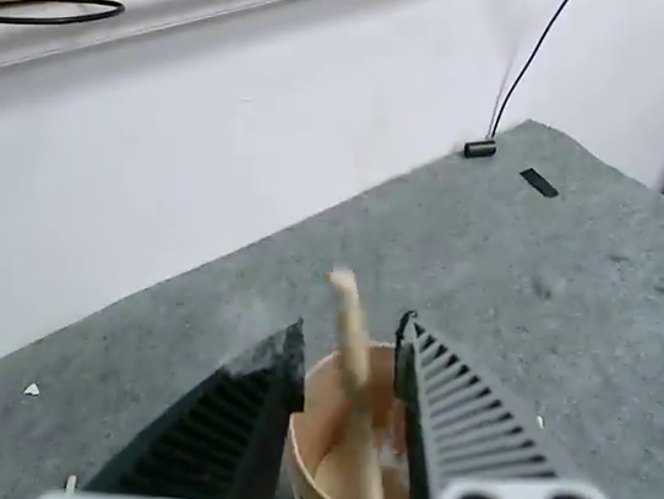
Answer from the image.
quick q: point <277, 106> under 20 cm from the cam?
No

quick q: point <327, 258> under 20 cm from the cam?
No

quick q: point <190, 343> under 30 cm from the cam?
No

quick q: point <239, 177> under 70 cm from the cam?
Yes

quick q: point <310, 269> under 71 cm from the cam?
Yes

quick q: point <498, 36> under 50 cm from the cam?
No

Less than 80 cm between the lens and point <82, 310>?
Yes

